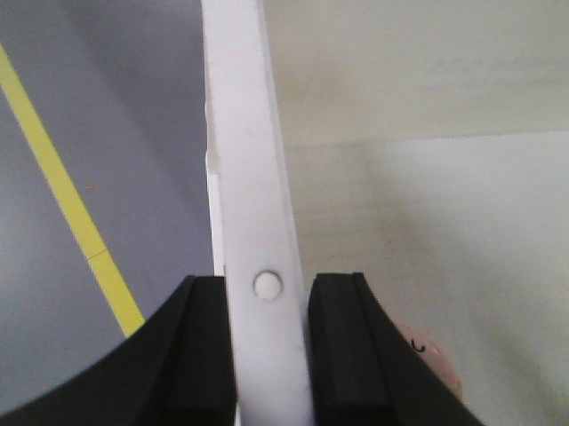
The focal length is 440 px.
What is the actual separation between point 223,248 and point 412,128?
0.945 ft

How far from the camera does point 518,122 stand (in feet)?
1.199

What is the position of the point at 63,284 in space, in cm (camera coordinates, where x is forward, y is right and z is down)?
(113.7, -54.1, 23.5)

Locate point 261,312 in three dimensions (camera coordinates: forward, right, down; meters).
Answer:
(0.094, -0.003, 0.026)

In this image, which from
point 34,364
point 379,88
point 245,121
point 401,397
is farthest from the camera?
point 34,364

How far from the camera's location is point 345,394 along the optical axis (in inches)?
2.86

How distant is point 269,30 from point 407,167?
17.9 centimetres

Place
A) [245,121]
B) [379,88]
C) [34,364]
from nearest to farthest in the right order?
[245,121] < [379,88] < [34,364]

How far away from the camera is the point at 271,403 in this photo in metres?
0.087

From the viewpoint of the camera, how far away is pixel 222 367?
0.081m

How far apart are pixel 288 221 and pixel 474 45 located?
219mm

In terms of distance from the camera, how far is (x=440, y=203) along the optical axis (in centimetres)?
35.7

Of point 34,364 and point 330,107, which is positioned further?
point 34,364

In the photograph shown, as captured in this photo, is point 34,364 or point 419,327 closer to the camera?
point 419,327

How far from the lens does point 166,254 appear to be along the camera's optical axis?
119.9cm

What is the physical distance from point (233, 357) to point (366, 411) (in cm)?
2.8

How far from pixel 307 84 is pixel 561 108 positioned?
0.711ft

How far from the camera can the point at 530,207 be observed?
1.189ft

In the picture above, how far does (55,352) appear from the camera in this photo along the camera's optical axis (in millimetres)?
1036

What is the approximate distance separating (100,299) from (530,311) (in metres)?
1.087

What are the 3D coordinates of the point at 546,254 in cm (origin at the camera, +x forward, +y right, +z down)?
(34.9, 21.5, 4.8)

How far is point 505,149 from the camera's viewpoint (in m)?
0.379

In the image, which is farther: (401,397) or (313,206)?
(313,206)
